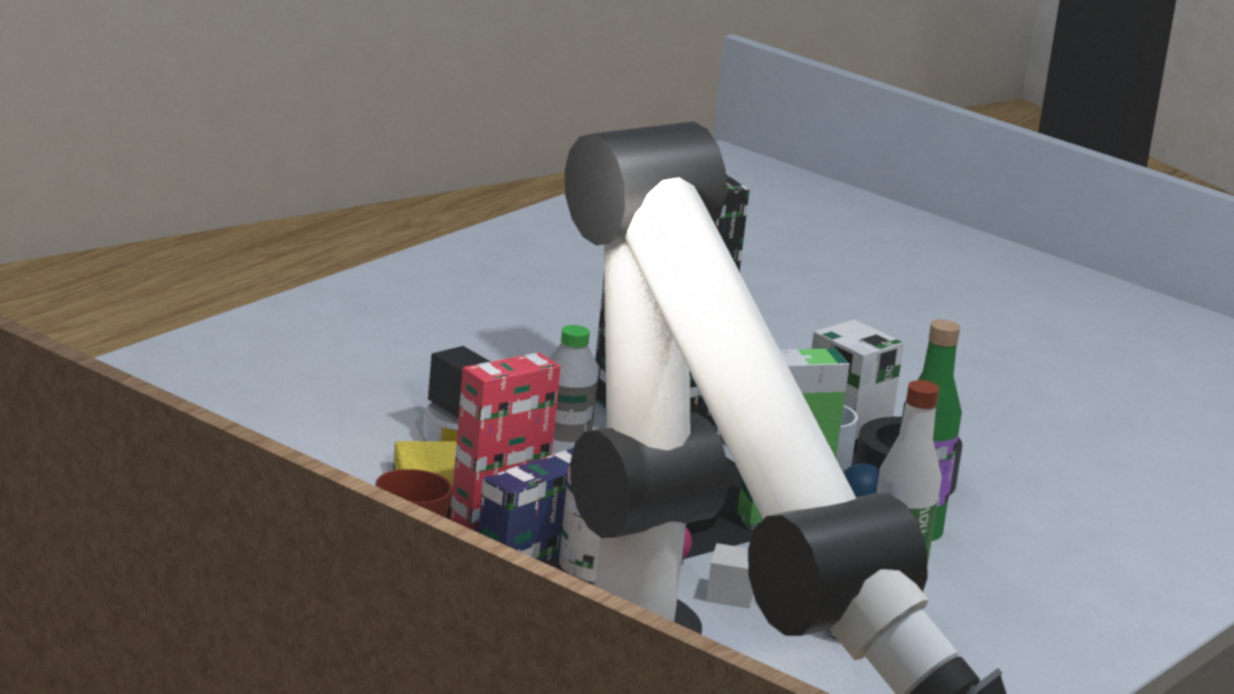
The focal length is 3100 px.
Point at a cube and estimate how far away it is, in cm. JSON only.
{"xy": [730, 577], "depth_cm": 300.9}
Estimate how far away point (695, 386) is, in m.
3.267
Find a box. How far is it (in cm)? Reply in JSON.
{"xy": [501, 424], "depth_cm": 304.5}
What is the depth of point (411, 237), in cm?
601.3
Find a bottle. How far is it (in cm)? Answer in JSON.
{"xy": [574, 387], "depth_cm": 326.8}
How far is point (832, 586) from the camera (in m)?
2.465
